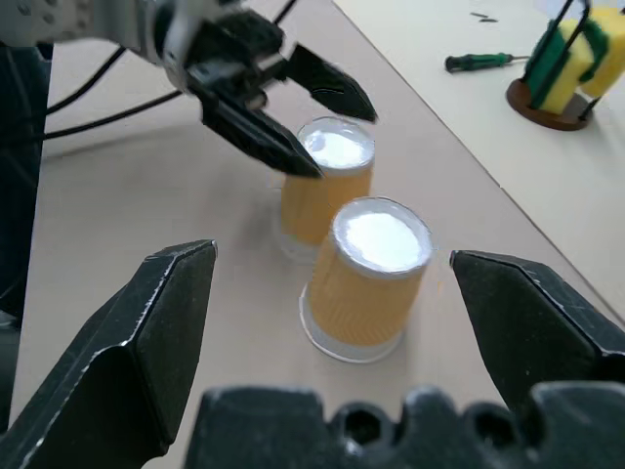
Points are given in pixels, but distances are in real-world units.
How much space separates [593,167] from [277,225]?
33.5 cm

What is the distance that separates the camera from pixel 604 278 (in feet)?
0.960

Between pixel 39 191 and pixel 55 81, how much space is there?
15.3 centimetres

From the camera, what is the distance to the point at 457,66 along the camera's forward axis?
49.3 cm

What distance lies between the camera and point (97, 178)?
0.306 meters

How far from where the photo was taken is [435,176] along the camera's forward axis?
357 millimetres

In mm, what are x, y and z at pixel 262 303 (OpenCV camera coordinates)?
(-29, 45, 251)

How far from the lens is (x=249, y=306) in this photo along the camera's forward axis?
24.9 cm

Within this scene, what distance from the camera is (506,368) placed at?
78mm

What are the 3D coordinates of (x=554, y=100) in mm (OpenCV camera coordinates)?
(271, -147, 419)

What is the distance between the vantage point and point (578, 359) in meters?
0.061

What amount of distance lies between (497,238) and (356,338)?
16.8 cm

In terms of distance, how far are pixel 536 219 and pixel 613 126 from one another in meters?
0.233

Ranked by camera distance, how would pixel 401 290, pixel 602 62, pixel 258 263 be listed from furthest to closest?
pixel 602 62 → pixel 258 263 → pixel 401 290

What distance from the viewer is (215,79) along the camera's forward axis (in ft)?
0.705

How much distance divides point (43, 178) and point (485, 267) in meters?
0.332

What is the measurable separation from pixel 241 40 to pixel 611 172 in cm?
38.9

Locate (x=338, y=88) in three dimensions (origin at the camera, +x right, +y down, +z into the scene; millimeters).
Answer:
(22, -104, 274)

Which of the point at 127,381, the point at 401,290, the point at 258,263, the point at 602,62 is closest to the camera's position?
the point at 127,381

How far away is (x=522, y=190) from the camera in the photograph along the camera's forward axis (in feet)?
1.165

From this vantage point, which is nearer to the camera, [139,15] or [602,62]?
[139,15]

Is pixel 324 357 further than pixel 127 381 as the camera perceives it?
Yes

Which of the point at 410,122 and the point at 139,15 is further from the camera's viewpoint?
the point at 410,122
